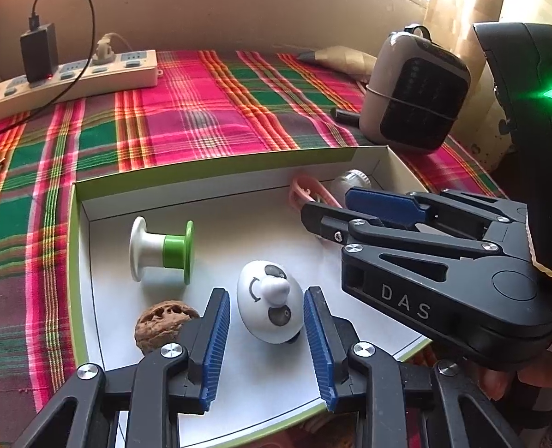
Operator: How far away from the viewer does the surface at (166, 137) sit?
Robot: Roughly 8.8 inches from the viewpoint.
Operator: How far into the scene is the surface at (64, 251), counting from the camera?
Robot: The depth is 5.4 inches.
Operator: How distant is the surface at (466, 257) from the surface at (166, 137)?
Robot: 9.1 inches or so.
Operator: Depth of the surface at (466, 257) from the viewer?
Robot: It's roughly 3.6 inches from the lens.
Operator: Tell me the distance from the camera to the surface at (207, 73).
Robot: 13.1 inches or so.
